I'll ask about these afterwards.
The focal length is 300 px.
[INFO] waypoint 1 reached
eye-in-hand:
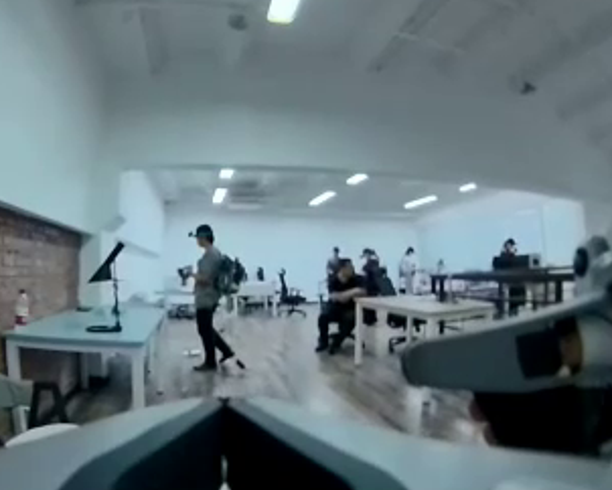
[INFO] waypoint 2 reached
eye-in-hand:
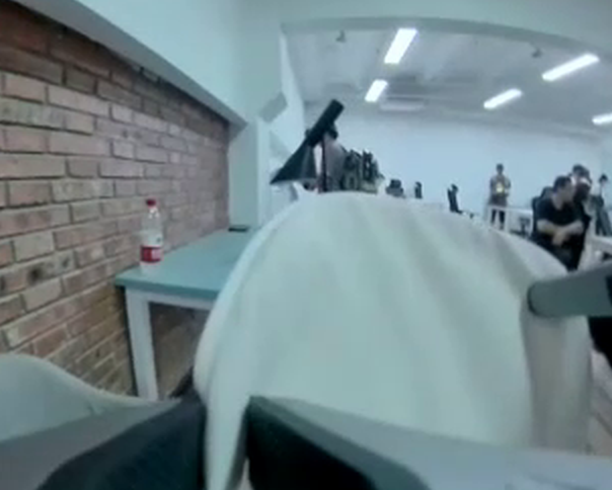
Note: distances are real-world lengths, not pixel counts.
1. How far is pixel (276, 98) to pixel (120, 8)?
139 cm
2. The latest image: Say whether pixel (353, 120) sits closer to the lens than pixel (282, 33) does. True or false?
False
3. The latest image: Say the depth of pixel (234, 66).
149 cm
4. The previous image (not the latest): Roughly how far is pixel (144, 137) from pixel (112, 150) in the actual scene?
34 cm
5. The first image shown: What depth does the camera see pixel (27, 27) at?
92 cm
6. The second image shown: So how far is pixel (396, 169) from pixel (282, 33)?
431 cm
